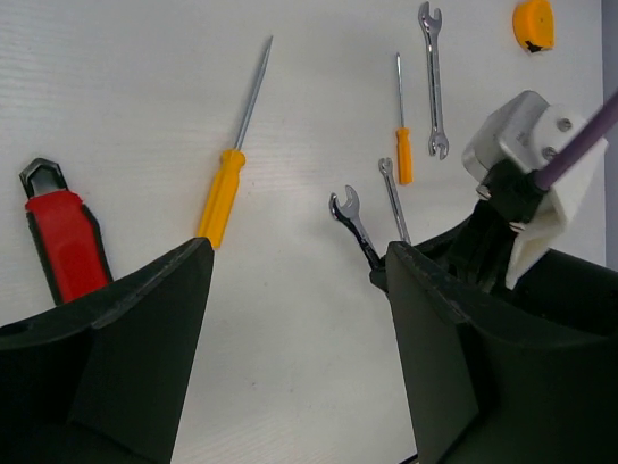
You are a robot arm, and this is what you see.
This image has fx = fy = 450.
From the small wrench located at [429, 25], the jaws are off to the left as seen in the photo.
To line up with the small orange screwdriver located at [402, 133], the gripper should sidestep right.
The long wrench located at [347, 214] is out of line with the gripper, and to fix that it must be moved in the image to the left.
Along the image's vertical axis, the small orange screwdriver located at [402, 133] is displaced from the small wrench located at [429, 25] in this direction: down.
